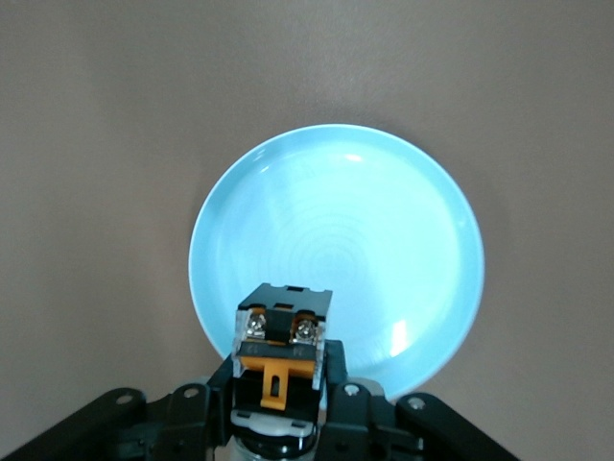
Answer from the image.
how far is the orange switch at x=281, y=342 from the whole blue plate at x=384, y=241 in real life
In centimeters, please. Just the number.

14.2

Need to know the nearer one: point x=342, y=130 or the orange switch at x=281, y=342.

orange switch at x=281, y=342

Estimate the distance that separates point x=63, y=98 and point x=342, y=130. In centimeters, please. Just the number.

18.2

